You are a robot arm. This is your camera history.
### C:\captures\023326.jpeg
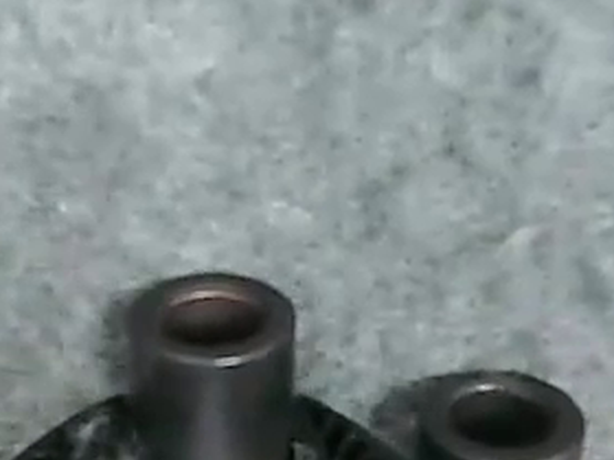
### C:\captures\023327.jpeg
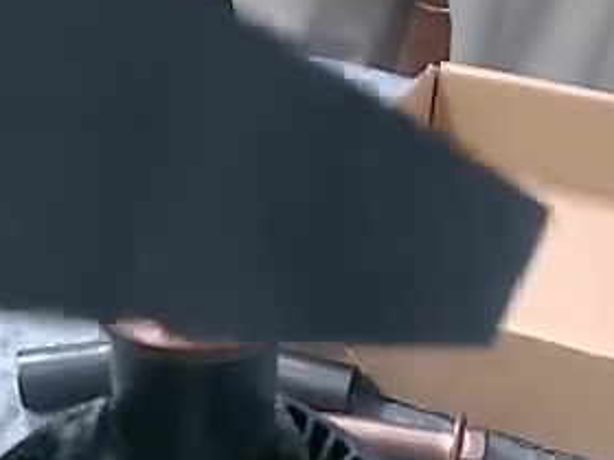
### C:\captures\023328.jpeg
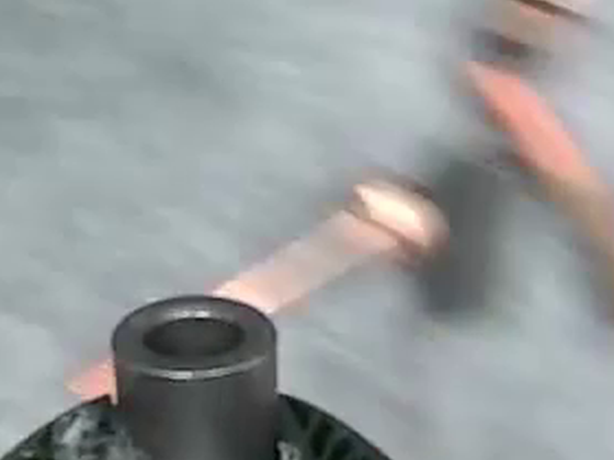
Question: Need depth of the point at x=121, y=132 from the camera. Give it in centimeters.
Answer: Maybe 18.3 centimetres.

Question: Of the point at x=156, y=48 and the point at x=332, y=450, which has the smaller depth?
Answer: It's the point at x=332, y=450.

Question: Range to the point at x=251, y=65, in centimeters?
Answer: The camera is 18.5 centimetres from the point at x=251, y=65.

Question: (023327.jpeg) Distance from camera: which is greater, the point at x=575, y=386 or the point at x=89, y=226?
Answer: Farther: the point at x=575, y=386

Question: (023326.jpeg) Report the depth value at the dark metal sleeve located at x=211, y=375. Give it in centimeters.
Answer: Around 9.5 centimetres.

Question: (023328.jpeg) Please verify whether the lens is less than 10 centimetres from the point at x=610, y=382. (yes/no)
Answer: no

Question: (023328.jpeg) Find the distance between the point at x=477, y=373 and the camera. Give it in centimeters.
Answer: 21.4 centimetres from the camera.

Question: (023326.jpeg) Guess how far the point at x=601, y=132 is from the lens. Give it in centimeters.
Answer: That's 10.2 centimetres.

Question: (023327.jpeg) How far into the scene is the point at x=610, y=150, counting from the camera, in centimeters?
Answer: Roughly 39.1 centimetres.

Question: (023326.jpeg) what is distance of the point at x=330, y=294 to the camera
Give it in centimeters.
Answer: Its depth is about 11.0 centimetres.

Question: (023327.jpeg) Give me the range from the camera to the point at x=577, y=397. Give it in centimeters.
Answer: Roughly 26.9 centimetres from the viewpoint.

